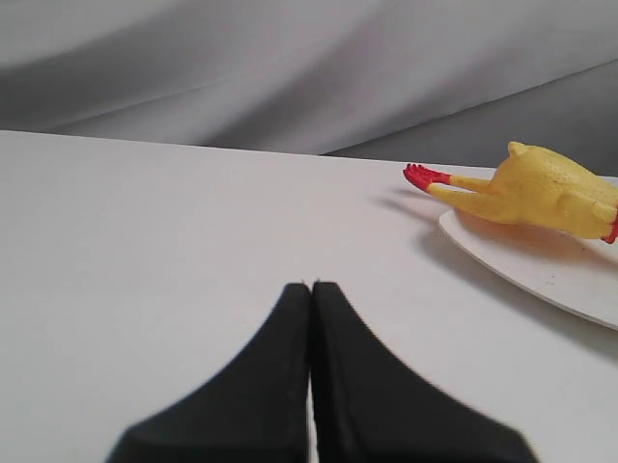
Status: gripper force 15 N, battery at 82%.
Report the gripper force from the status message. The gripper force is 15 N.
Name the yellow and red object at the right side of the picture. a rubber chicken
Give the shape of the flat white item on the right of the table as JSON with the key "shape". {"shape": "round"}
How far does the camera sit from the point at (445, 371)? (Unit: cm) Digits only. 32.5
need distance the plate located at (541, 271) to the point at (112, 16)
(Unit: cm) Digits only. 66.3
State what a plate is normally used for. A plate is normally used for holding or serving food.
